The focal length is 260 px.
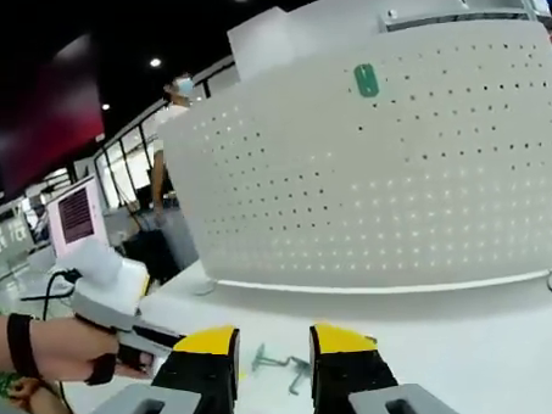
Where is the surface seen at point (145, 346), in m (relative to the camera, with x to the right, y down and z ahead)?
(-0.117, 0.126, 0.186)

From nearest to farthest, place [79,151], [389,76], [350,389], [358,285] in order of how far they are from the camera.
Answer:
[350,389] → [389,76] → [358,285] → [79,151]

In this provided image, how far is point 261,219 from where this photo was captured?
44.2 centimetres

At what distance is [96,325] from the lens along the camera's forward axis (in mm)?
179

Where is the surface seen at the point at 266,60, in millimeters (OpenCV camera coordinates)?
(-106, -1615, 2506)

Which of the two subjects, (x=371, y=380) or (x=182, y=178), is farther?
(x=182, y=178)

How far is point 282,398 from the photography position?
0.23 metres

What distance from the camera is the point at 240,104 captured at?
0.38m

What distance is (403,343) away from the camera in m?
0.26

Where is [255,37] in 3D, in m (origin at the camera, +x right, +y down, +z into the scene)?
(-0.233, -1.930, 2.460)

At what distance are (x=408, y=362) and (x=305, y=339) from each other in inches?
5.91

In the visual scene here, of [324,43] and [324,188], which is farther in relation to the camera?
[324,43]

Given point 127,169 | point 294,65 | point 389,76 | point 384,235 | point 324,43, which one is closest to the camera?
point 389,76

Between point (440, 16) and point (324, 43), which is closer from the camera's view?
point (440, 16)

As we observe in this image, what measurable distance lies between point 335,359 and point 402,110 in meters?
0.30

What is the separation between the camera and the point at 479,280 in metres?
0.29

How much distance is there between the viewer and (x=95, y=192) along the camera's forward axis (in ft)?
2.17

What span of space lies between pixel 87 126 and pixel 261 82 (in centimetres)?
50.5

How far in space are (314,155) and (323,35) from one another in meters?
2.69

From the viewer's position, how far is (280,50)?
94.78 inches

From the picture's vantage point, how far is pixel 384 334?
287mm

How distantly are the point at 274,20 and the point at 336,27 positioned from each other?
0.69 meters

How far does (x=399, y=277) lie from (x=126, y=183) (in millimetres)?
6099
